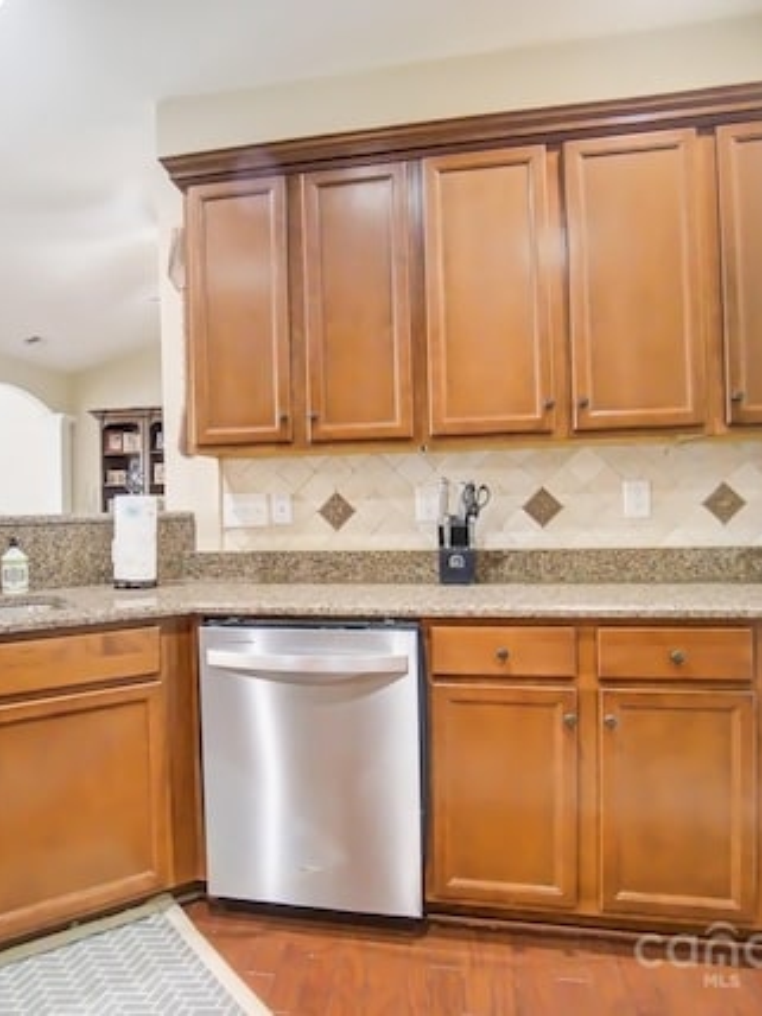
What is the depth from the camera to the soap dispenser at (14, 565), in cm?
237.5
